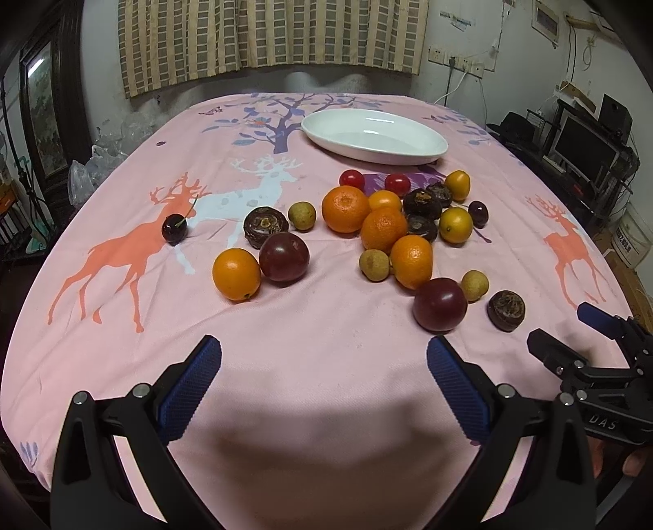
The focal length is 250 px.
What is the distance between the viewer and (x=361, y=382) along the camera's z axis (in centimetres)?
14.8

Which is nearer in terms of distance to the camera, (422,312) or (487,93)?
(422,312)

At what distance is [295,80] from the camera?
0.923 metres

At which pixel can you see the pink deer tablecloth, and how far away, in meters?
[326,367], 0.155 meters

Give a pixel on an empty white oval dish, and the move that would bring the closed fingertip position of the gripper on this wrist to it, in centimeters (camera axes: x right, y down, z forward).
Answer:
(376,136), offset (10.0, -28.3, 28.8)

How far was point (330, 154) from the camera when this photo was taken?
13.70 inches

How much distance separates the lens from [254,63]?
0.722 m

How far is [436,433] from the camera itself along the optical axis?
12.3cm

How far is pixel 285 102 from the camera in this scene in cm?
55.1

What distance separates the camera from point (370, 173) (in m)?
0.323

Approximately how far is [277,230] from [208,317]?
9.7 centimetres

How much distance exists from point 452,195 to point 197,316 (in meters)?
0.315

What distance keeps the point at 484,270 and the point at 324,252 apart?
6.39 inches

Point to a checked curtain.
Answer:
(269,36)

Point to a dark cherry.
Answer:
[175,228]

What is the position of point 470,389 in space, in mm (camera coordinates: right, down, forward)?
(50, 41, 67)

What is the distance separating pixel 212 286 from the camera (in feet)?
0.633

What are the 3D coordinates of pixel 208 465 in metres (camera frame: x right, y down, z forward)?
(-0.069, 0.120, 0.105)

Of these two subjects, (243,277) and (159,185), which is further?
(159,185)

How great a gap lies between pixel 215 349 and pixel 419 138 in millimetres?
486

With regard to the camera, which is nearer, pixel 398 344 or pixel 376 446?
pixel 376 446
